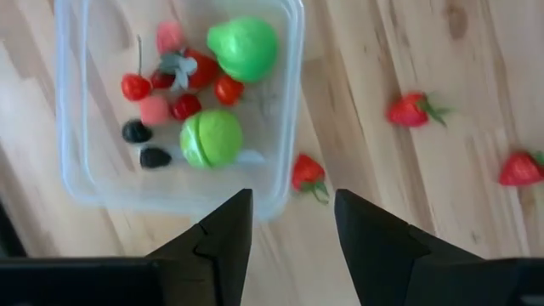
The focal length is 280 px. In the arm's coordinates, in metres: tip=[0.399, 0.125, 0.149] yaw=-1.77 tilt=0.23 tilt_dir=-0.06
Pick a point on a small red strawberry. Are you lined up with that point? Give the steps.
Small red strawberry: pixel (522, 173)
Spot straight below the gripper: (290, 155)
Offset right in the picture ≈ 0.213 m
Offset up in the picture ≈ -0.016 m
Picture right, in the arm's axes = (cos(yaw), sin(yaw)) = (cos(-1.77), sin(-1.77)) = (-0.198, -0.980)
Picture up, in the arm's axes = (-sin(yaw), cos(yaw)) = (0.980, -0.198)
Move = offset right * picture right + offset up * picture up = 0.213 * (-0.198, -0.980) + (-0.016) * (0.980, -0.198) = (-0.058, -0.206) m
Target = tip + move = (0.399, 0.125) + (-0.058, -0.206) = (0.341, -0.081) m
Length of the move = sqrt((-0.058)^2 + (-0.206)^2) = 0.214 m
Lined up (within 0.02 m)? 0.214 >= 0.02, so no
